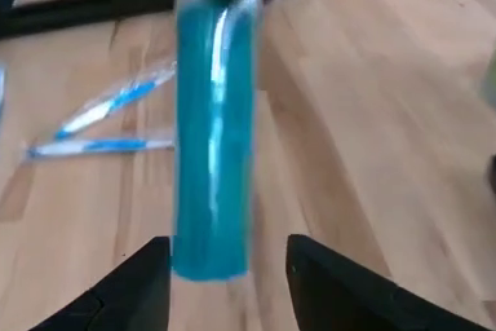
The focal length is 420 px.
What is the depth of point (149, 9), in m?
0.585
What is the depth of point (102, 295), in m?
0.071
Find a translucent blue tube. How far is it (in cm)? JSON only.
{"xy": [217, 25], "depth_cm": 10.2}
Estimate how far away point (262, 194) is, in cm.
33.1
